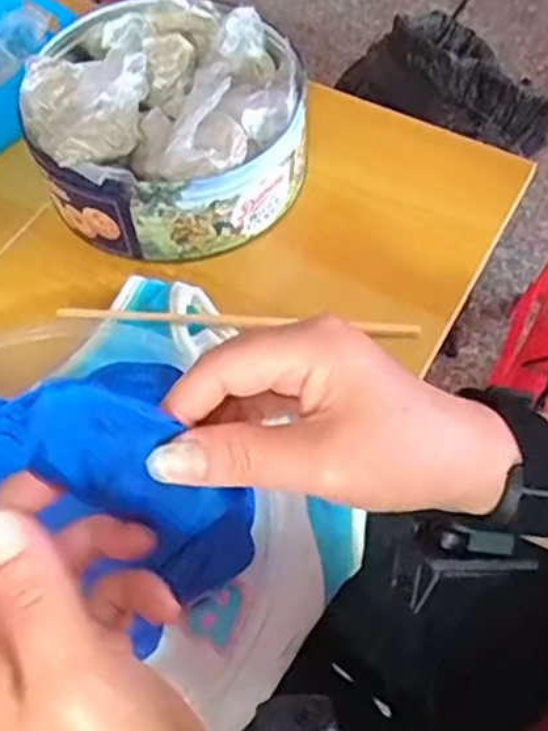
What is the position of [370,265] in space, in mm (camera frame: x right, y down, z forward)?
(64, -67, 513)

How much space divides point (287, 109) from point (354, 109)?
0.404 feet

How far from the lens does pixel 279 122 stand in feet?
1.604

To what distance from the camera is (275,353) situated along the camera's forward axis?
0.289 meters

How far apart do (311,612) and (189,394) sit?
0.161 metres

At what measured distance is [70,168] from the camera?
0.463 m

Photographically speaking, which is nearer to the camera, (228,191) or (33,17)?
(228,191)

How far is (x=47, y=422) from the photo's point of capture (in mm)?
430

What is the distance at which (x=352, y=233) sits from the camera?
0.528 metres

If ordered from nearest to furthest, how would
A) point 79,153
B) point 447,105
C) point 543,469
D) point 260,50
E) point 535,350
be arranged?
point 543,469 → point 79,153 → point 260,50 → point 535,350 → point 447,105

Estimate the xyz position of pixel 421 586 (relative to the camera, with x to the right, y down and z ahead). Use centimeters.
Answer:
(6.3, 9.4, 33.3)

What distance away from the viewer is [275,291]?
50.4 centimetres

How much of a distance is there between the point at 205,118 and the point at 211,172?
3.5 centimetres

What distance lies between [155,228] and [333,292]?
0.401ft

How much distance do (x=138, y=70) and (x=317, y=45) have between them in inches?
34.35

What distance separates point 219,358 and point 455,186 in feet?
1.064

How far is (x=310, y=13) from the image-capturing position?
132.9 centimetres

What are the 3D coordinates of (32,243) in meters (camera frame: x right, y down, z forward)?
(-0.167, -0.085, 0.535)

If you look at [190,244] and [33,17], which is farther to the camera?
[33,17]

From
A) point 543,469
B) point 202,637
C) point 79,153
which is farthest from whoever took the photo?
point 79,153

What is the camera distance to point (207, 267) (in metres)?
0.514

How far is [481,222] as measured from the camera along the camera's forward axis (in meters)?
0.528

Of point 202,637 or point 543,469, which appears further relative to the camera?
point 202,637
